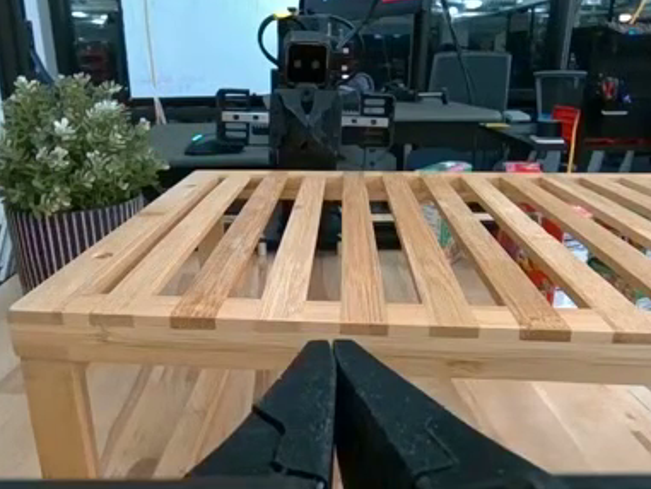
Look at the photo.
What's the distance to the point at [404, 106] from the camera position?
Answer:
52.6 in.
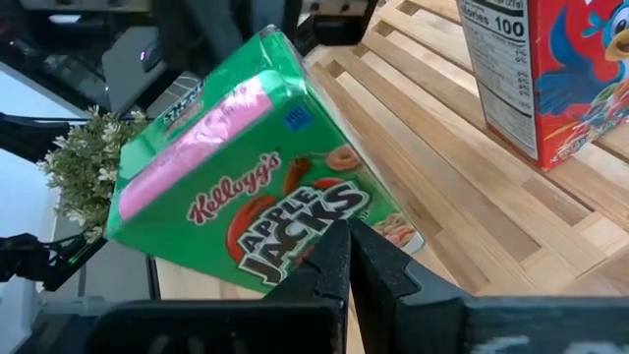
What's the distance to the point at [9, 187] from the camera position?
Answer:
90.0 in.
